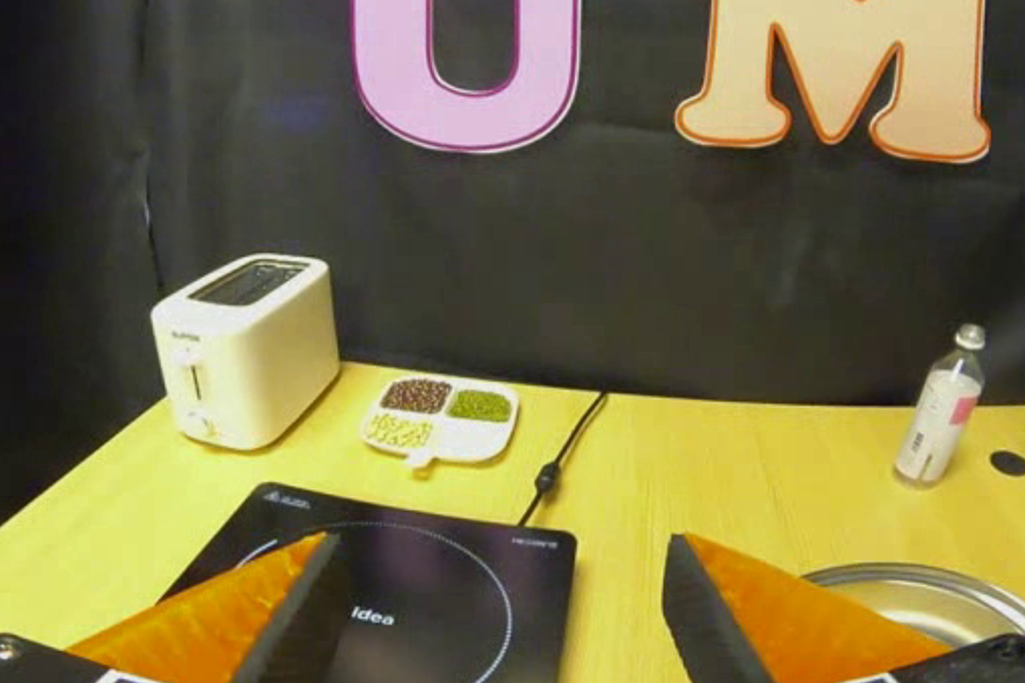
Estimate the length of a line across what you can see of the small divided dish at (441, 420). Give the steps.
True span: about 15.9 cm
Edge pixels: (365, 418), (515, 426)
Span in the image = sqrt((515 - 365)^2 + (426 - 418)^2) = 150 px
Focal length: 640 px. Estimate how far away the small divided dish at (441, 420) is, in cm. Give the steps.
Depth = focal length * true span / span in the image = 640 * 15.9 / 150 = 67.8 cm
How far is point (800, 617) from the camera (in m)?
0.099
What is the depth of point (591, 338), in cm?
71.6
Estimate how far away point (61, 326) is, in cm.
70.1
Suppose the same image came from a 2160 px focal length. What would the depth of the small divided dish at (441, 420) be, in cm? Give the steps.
Depth = focal length * true span / span in the image = 2160 * 15.9 / 150 = 229.0 cm
